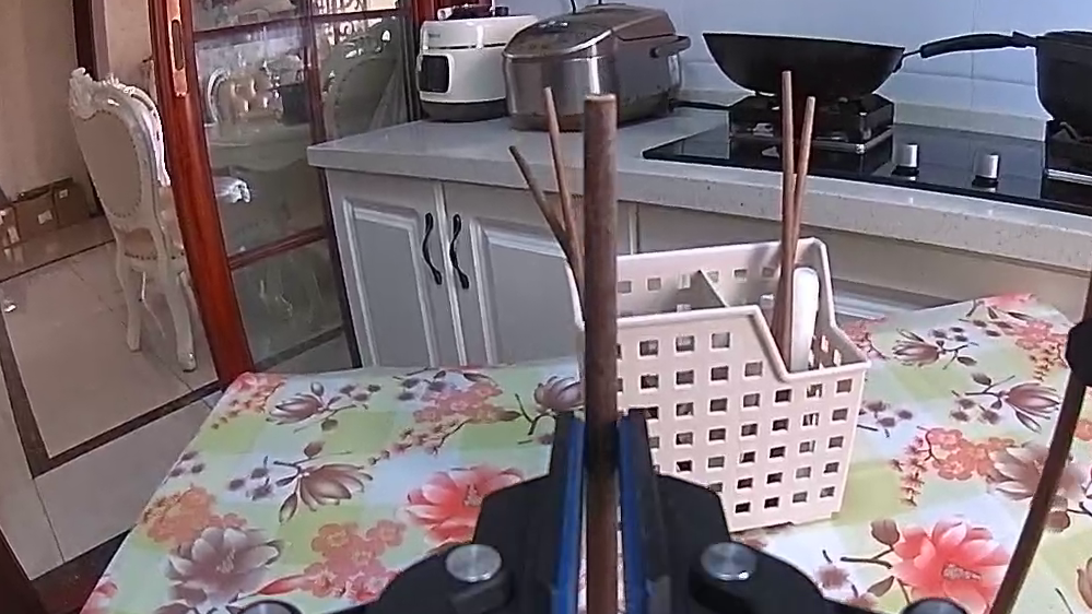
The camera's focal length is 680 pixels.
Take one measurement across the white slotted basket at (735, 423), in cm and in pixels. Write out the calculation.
Physical size ≈ 16.1 cm
Edges: (730, 245), (756, 525)
Apparent size = √((756 - 730)² + (525 - 245)²) = 281 px
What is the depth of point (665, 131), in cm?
109.7
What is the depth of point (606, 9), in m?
1.192
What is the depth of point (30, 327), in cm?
247.0
